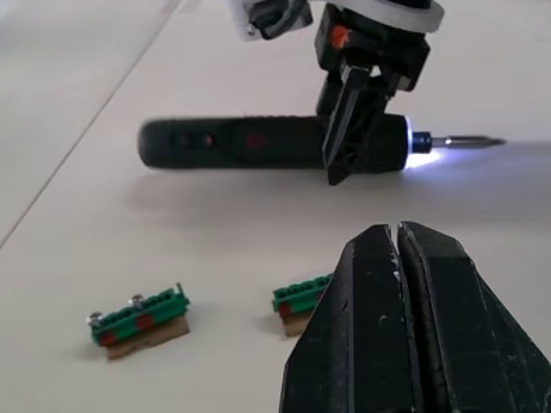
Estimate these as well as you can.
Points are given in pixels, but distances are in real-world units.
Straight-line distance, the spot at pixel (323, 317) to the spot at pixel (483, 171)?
29.6 centimeters

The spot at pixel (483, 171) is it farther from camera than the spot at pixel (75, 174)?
no

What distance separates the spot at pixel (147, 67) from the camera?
50.7 centimeters

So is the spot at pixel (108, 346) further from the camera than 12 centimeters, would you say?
yes

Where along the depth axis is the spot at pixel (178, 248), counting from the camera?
33.4 centimeters

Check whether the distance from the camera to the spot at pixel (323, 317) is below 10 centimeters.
yes

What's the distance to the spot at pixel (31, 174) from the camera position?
41.5 centimeters

